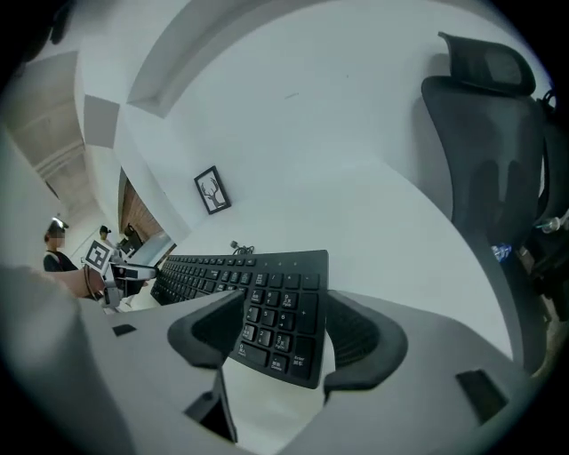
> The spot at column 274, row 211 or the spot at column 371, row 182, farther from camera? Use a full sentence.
Comparing the spot at column 274, row 211 with the spot at column 371, row 182, the object at greater depth is the spot at column 274, row 211.
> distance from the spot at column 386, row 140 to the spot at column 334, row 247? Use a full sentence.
As the crow flies, the spot at column 386, row 140 to the spot at column 334, row 247 is 38.5 cm.
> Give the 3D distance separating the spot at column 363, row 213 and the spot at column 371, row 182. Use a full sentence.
The distance of the spot at column 363, row 213 from the spot at column 371, row 182 is about 12.7 cm.
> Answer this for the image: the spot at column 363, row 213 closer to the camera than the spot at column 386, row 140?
Yes.
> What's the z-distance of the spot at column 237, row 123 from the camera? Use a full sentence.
The camera is separated from the spot at column 237, row 123 by 39.9 cm.
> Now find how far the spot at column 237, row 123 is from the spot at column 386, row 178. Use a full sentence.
The distance from the spot at column 386, row 178 to the spot at column 237, row 123 is 50.4 cm.
